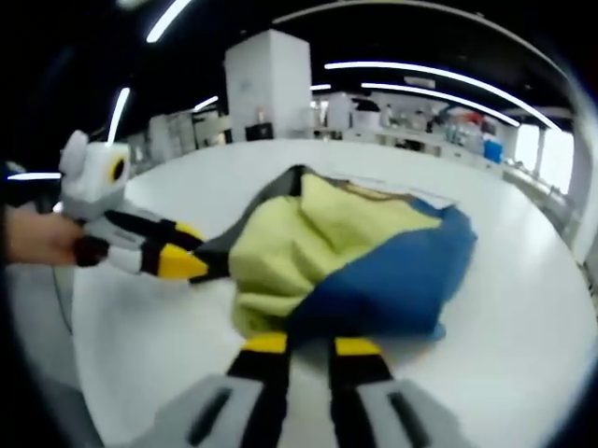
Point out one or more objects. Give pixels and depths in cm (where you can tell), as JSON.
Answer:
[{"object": "garment", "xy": [374, 271]}, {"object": "white pillar", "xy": [266, 84], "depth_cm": 202.2}]

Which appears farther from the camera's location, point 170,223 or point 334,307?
point 170,223

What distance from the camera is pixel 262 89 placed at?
6.850 ft

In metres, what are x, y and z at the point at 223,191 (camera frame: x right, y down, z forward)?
(-0.177, -0.107, 0.385)

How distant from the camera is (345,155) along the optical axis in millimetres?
622

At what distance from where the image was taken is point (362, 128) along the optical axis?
1.970m

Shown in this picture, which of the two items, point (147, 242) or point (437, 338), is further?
point (147, 242)

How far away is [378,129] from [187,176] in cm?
232.7

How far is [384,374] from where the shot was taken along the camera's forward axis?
62mm

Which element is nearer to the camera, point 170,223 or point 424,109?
point 170,223

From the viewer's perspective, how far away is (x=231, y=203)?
0.328 m

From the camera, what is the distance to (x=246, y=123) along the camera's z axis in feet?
8.223

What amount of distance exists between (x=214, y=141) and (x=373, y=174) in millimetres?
5652

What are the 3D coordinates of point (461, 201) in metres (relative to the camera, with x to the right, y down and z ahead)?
(0.324, -0.086, 0.312)

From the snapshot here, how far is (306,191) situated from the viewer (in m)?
0.264

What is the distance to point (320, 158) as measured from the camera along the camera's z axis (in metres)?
0.593

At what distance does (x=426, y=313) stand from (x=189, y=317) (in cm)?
17.1

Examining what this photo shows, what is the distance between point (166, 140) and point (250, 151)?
542.4cm
